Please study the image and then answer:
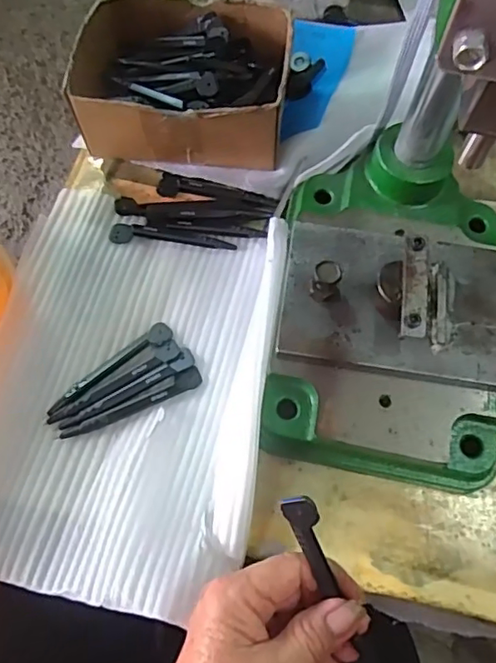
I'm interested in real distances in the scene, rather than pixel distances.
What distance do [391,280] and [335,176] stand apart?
12.5 centimetres

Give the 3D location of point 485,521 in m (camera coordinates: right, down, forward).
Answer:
(0.153, 0.122, 0.377)

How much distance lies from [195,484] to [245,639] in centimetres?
10.9

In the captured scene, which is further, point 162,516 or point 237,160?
point 237,160

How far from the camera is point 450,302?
0.379 metres

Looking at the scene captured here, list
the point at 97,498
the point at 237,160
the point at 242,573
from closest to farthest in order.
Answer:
the point at 242,573 → the point at 97,498 → the point at 237,160

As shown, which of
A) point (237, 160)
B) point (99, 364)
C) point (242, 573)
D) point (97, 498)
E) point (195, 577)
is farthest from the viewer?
point (237, 160)

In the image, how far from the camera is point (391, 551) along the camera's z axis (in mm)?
362

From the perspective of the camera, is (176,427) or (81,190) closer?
(176,427)

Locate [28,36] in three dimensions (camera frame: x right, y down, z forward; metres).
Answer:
(-0.477, -0.641, 1.225)

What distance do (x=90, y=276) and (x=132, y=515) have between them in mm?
181

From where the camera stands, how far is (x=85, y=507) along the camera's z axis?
14.20 inches

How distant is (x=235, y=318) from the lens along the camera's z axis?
42.1 cm

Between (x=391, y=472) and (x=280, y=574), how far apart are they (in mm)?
118

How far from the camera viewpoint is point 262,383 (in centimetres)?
37.9

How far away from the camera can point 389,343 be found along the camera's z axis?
0.369m

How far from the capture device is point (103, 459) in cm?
37.7

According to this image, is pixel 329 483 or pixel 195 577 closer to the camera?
pixel 195 577

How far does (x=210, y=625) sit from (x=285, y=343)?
163mm

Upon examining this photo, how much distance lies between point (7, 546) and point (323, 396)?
0.211 meters

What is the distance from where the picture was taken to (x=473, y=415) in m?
0.364

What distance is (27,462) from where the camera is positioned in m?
0.378

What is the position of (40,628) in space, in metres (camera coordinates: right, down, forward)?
(-0.157, 0.224, 0.450)
